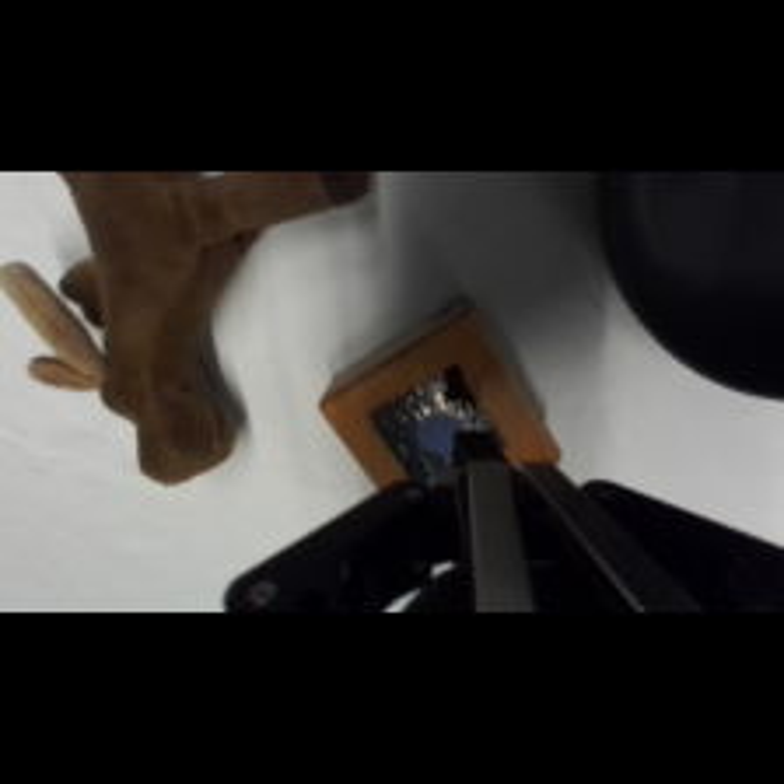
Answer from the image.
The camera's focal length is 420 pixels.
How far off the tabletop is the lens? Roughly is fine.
The camera is at 229 millimeters.
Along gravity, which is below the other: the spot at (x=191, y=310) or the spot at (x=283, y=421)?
It's the spot at (x=283, y=421).
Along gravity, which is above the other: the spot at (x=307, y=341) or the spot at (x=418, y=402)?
It's the spot at (x=418, y=402).
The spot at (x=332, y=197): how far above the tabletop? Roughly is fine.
Its height is 42 millimeters.
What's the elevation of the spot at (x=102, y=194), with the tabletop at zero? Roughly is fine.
It's 51 millimeters up.
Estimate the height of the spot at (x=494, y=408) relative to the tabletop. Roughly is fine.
It's 35 millimeters up.
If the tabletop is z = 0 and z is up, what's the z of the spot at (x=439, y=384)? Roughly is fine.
Its height is 36 millimeters.
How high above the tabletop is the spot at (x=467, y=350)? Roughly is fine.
It's 36 millimeters up.
